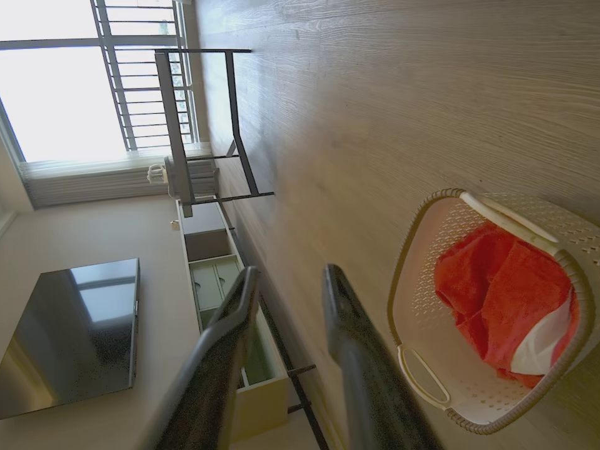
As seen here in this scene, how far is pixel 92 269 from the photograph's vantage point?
7.200 feet

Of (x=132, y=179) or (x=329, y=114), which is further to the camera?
(x=132, y=179)

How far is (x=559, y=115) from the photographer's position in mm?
381

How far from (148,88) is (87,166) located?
1.057 m

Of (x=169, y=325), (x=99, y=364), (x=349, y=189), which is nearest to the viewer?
(x=349, y=189)

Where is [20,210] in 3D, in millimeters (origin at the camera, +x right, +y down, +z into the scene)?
(-2927, -154, 3048)

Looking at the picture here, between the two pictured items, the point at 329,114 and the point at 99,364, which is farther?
the point at 99,364

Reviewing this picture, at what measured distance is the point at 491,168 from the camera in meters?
0.477

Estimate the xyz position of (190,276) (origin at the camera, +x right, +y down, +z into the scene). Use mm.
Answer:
(-666, 314, 1862)

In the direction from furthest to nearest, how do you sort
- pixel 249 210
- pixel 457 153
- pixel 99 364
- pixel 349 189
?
pixel 249 210 → pixel 99 364 → pixel 349 189 → pixel 457 153

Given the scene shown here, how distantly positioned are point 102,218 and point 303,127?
2.712m

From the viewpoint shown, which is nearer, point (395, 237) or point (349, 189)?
point (395, 237)

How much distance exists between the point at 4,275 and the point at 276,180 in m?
2.376

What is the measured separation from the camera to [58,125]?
9.912 ft

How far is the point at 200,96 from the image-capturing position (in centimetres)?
330.9

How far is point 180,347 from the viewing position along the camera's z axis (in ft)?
5.875

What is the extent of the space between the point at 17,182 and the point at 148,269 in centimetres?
192.9

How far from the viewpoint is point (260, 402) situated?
131.8 centimetres

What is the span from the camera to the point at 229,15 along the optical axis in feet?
6.201

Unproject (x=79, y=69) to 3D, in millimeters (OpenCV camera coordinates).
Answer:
(-2173, -1531, 2879)

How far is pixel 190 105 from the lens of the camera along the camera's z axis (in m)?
3.321

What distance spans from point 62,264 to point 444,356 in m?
2.846
